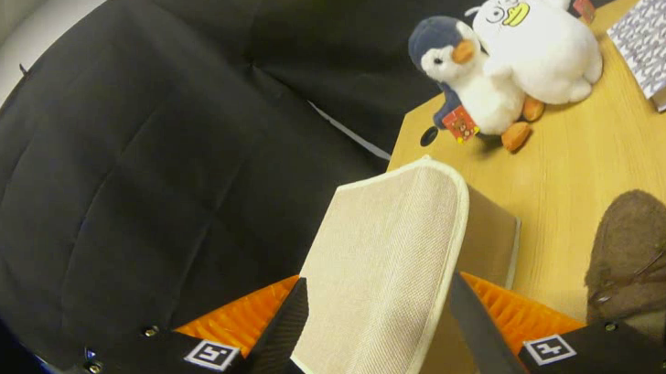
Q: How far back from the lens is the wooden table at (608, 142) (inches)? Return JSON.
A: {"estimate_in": 9.2}
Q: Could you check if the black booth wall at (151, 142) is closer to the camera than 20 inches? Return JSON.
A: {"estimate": false}
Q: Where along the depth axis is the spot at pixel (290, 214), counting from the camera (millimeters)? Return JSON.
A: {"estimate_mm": 981}
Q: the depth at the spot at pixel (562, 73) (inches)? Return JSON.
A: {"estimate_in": 10.5}
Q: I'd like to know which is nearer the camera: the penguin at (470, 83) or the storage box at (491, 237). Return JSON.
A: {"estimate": "storage box"}
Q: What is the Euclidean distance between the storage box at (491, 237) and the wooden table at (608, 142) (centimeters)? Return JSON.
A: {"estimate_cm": 19.6}
